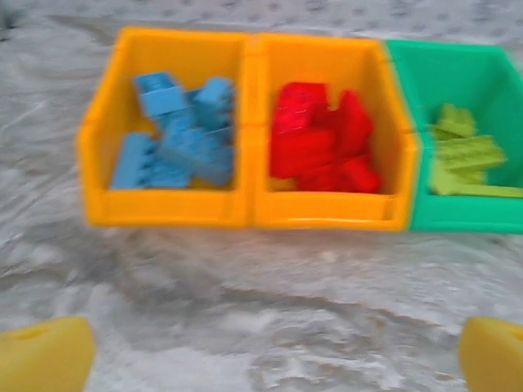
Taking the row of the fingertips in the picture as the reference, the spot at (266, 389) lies below it.
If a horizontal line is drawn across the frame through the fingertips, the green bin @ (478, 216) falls above it.
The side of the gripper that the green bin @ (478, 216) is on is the right.
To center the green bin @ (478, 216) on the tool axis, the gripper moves 15.9 cm to the right and 7.0 cm down.
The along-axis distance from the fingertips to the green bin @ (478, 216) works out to 19.1 cm.
